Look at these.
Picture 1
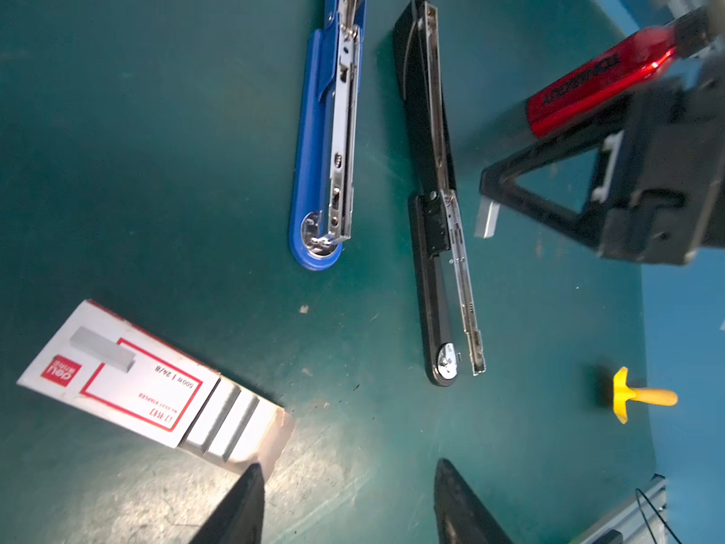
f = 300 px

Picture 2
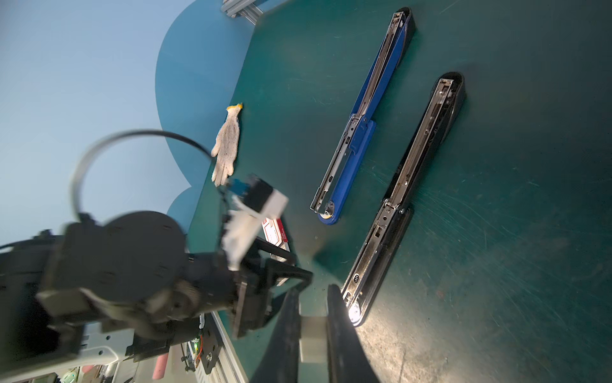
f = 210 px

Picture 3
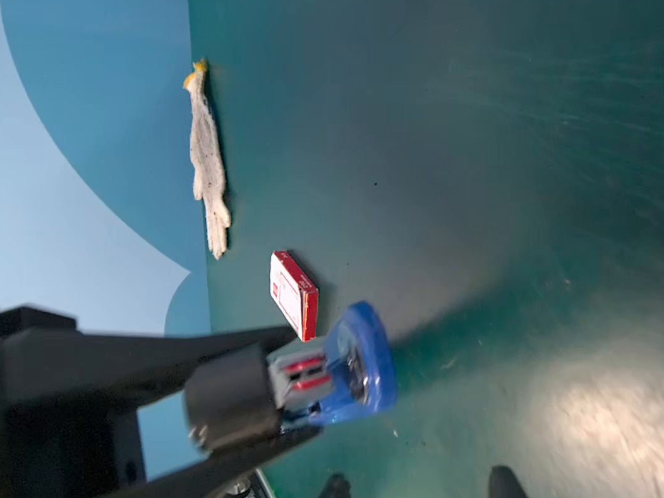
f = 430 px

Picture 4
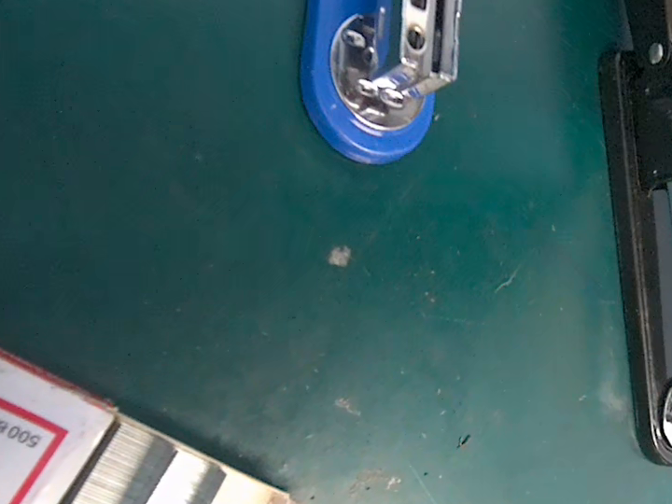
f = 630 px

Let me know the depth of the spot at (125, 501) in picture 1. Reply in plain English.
Measured from the camera, the spot at (125, 501) in picture 1 is 5.4 in away.
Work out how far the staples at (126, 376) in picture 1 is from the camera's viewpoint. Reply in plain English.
The depth at the staples at (126, 376) in picture 1 is 5.3 in.
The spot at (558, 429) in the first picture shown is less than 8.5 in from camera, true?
Nope
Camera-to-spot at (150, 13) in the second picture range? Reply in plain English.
From where the picture was taken, the spot at (150, 13) in the second picture is about 21.7 in away.
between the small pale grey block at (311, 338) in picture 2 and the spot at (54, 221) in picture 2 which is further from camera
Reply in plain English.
Ranking the small pale grey block at (311, 338) in picture 2 and the spot at (54, 221) in picture 2 by depth, the farther comes out as the spot at (54, 221) in picture 2.
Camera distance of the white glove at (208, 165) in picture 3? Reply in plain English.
The white glove at (208, 165) in picture 3 lies at roughly 22.7 in from the camera.
